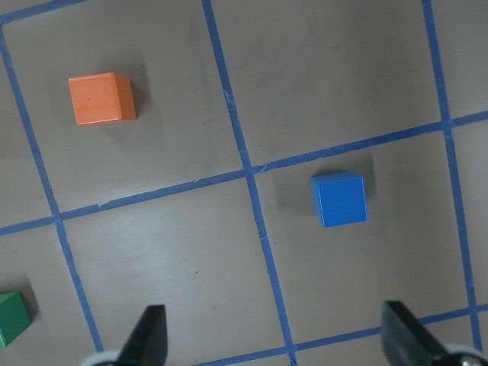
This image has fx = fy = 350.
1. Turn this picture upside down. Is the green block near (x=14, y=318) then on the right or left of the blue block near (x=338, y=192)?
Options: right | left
right
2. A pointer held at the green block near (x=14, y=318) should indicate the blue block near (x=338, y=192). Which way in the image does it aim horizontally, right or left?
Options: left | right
right
